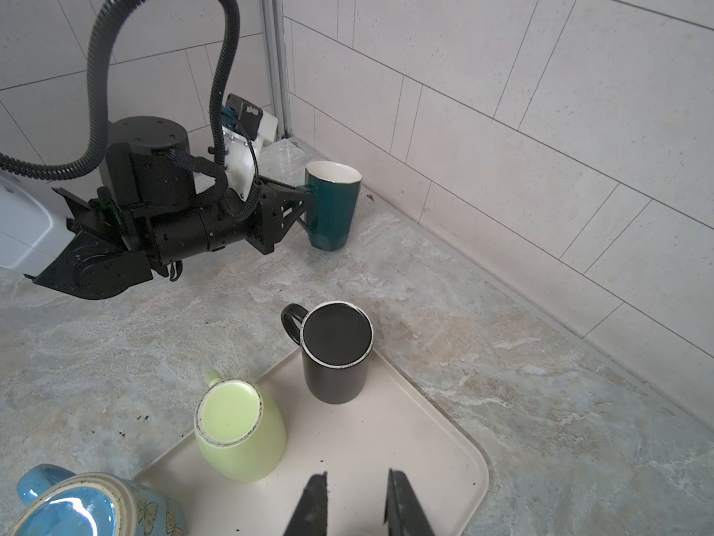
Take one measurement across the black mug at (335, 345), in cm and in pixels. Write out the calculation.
True size ≈ 8.0 cm
Endpoints: (302, 359), (372, 330)
Size in the image = √((372 - 302)² + (359 - 330)²) = 76 px
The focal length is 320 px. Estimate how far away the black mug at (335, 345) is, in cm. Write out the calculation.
Depth = focal length · true size / size in the image = 320 · 8.0 / 76 = 33.7 cm
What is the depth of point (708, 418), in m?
0.442
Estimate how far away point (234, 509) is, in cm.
33.2
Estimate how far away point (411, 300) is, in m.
0.502
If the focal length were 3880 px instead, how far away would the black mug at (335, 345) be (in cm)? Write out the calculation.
Depth = focal length · true size / size in the image = 3880 · 8.0 / 76 = 408.4 cm
